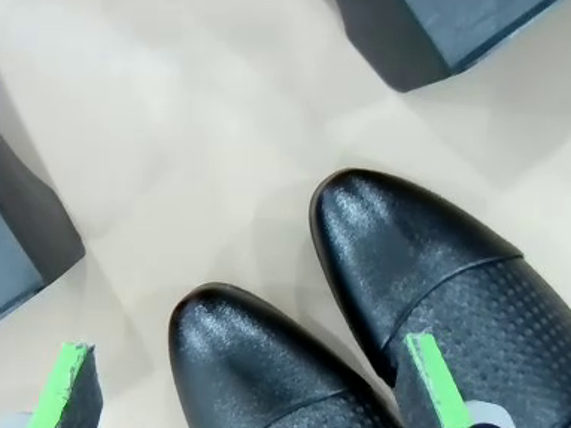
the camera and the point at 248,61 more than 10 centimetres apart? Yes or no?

Yes.

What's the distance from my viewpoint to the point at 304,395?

20.8 centimetres.

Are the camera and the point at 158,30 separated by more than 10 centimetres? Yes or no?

Yes.

